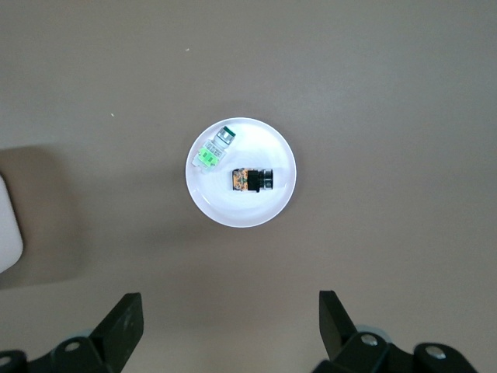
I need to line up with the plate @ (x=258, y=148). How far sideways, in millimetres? I'd say 28 mm right.
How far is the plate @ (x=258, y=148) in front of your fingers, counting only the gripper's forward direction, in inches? About 14.0 in along the axis.
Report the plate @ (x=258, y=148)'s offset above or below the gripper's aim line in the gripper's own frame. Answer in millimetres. Move the gripper 86 mm up.
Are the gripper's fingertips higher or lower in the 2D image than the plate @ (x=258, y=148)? The gripper's fingertips are lower in the 2D image.
